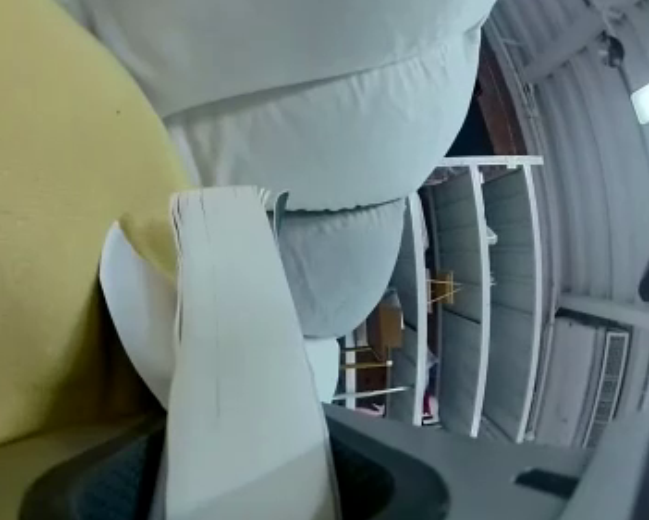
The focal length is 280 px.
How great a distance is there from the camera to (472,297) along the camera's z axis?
1915 mm

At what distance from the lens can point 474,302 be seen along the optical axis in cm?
189.7

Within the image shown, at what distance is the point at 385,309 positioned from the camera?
1.610 m

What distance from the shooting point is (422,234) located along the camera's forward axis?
1640 mm
